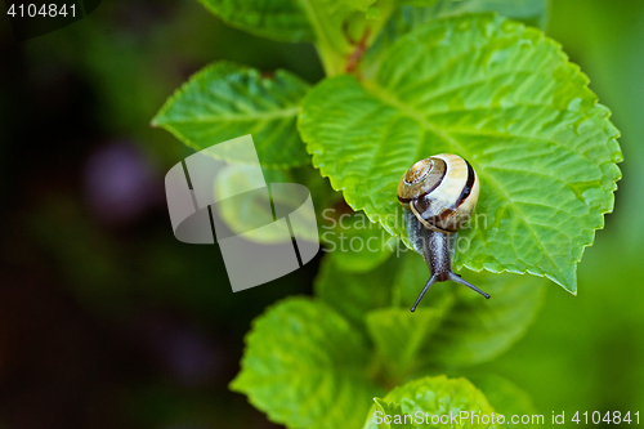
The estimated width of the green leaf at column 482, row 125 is 0.063 m.
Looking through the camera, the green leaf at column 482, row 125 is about 0.193 m away.
